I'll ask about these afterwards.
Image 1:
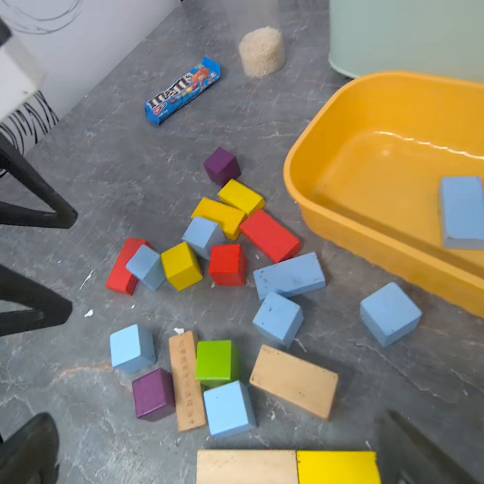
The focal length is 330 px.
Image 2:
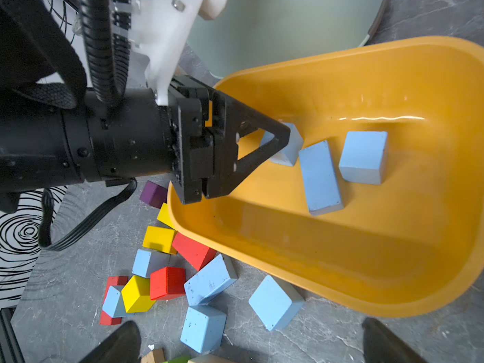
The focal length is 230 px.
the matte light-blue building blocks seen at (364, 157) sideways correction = Right by 86 mm.
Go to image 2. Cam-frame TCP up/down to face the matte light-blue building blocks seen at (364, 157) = Up.
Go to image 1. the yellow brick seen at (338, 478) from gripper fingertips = 175 mm.
